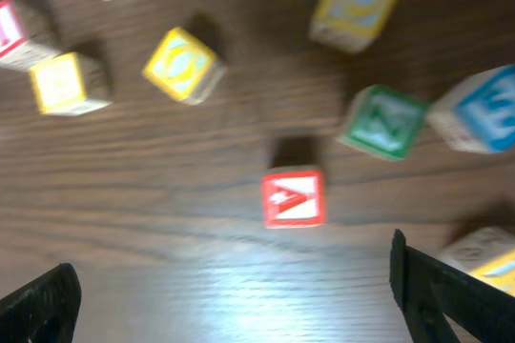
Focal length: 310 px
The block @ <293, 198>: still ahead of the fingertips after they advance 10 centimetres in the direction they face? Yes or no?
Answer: no
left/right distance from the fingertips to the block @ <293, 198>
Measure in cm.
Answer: right: 3.6 centimetres
